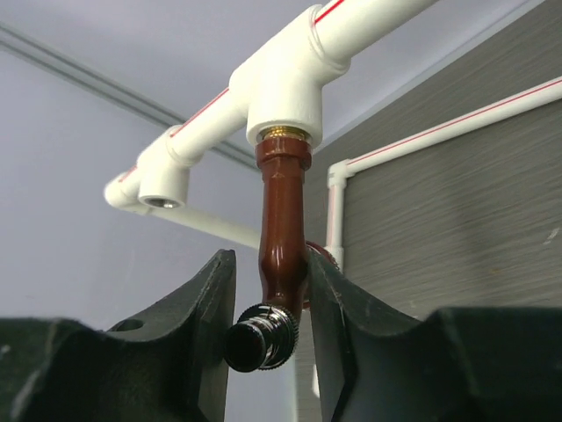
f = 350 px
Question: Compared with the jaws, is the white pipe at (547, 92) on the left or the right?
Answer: right

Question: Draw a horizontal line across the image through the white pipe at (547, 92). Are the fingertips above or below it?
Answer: below

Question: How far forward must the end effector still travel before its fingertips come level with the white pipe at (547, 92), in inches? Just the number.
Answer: 11.3

